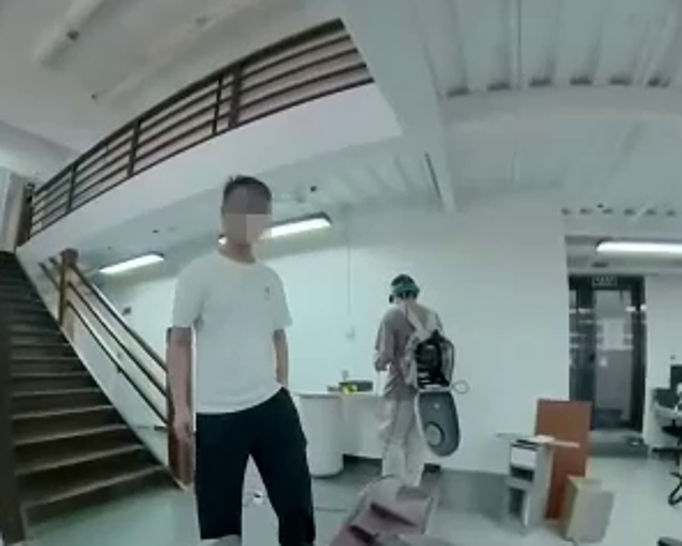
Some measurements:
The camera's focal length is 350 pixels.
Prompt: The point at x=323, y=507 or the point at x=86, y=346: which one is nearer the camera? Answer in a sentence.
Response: It looks like the point at x=323, y=507 is nearer.

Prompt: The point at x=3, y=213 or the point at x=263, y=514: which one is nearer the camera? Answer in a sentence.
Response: It looks like the point at x=263, y=514 is nearer.

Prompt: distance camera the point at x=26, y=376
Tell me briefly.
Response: Around 2.22 metres.

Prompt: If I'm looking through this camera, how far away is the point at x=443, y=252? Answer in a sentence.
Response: It's about 3.22 metres away.

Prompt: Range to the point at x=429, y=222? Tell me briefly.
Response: Maybe 3.34 metres.

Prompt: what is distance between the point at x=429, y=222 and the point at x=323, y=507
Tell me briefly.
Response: Around 2.63 metres, point to point.

